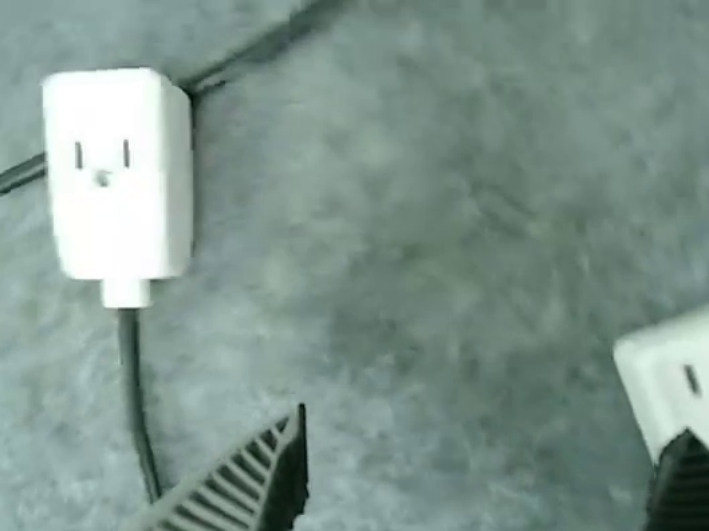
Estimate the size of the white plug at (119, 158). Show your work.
Real size ~ 4.7 cm
Edges: (114, 70), (128, 307)
Size in the image = sqrt((128 - 114)**2 + (307 - 70)**2) = 237 px
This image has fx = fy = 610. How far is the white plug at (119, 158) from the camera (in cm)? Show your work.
Distance = focal length * real size / size in the image = 610 * 4.7 / 237 = 12.1 cm
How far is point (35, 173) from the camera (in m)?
0.130
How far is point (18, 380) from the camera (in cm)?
13.9
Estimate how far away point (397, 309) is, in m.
0.129
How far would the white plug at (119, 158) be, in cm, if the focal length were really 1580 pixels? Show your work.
Distance = focal length * real size / size in the image = 1580 * 4.7 / 237 = 31.3 cm
